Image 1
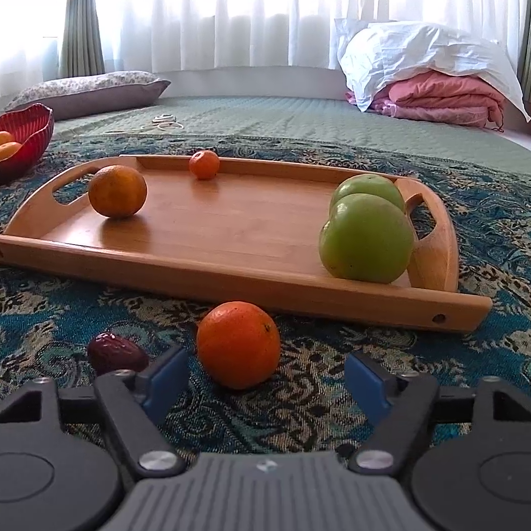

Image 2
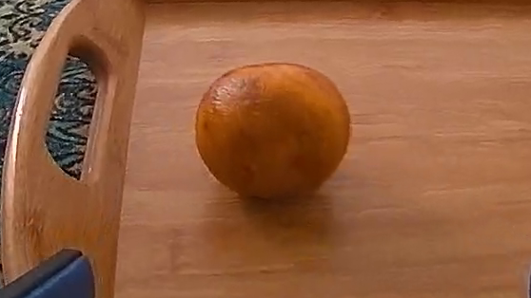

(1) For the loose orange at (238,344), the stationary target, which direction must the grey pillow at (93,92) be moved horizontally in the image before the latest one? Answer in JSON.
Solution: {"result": "right"}
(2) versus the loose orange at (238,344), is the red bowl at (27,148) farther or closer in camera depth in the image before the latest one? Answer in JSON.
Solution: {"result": "farther"}
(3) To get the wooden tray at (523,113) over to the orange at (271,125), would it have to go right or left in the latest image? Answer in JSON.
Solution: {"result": "left"}
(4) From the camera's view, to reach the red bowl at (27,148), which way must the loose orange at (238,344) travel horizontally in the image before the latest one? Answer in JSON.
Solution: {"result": "left"}
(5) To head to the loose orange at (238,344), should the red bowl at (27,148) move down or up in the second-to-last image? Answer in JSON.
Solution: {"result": "down"}
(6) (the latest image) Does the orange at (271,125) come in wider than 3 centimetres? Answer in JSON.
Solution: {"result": true}
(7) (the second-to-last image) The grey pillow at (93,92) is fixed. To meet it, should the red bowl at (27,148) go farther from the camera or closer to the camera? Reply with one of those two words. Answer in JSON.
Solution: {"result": "farther"}
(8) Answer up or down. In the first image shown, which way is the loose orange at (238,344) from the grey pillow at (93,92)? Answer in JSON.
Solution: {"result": "down"}
